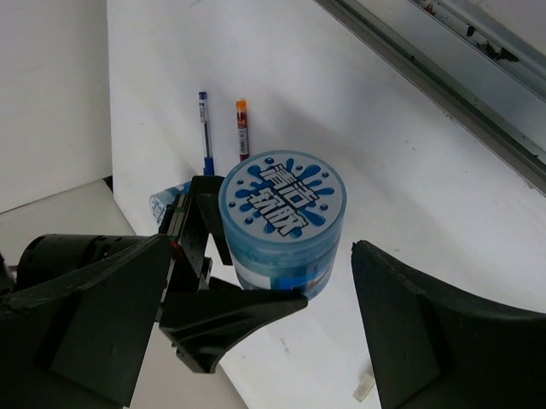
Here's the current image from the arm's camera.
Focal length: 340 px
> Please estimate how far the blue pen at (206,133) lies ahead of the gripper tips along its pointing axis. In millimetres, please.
Around 262 millimetres.
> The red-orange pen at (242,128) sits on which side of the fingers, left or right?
Left.
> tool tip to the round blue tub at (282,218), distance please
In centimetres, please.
Around 1.6 centimetres.
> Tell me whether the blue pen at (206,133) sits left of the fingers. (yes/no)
Yes.
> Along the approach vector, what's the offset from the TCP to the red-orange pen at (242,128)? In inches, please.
Around 8.5 inches.
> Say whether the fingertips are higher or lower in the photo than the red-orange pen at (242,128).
Lower.
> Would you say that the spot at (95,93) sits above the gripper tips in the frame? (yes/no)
Yes.
